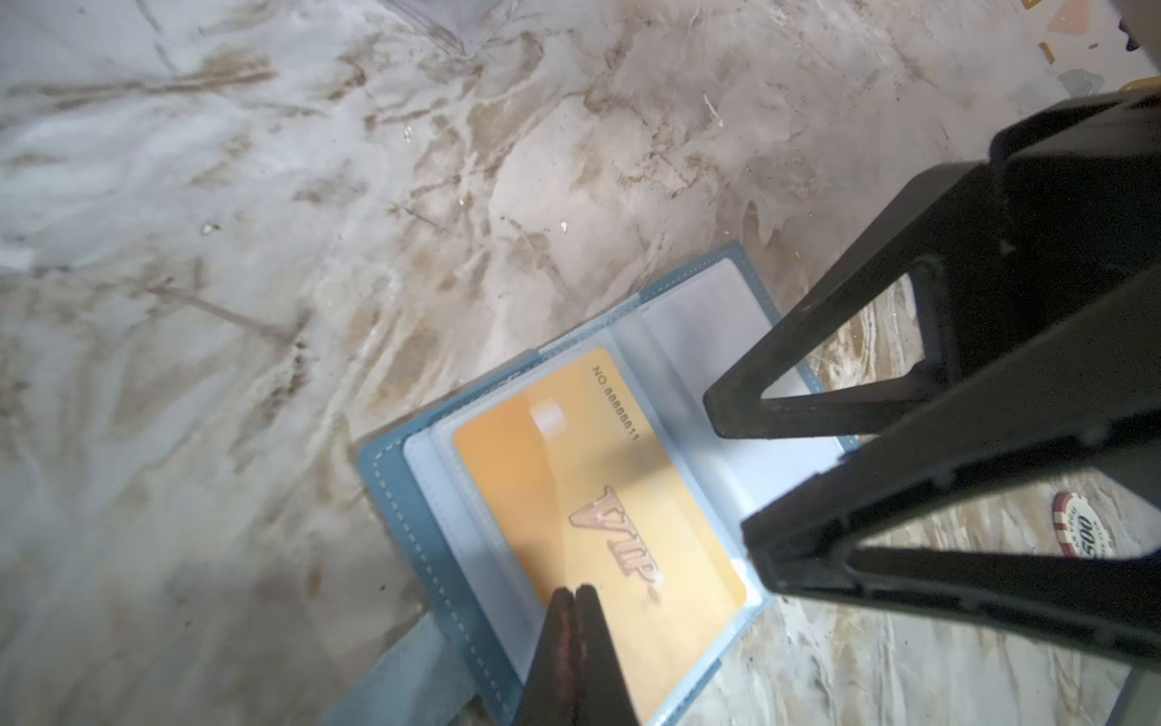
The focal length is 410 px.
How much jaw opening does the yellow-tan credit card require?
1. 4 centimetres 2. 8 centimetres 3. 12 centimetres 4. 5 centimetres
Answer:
4. 5 centimetres
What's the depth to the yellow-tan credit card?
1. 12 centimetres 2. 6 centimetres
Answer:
1. 12 centimetres
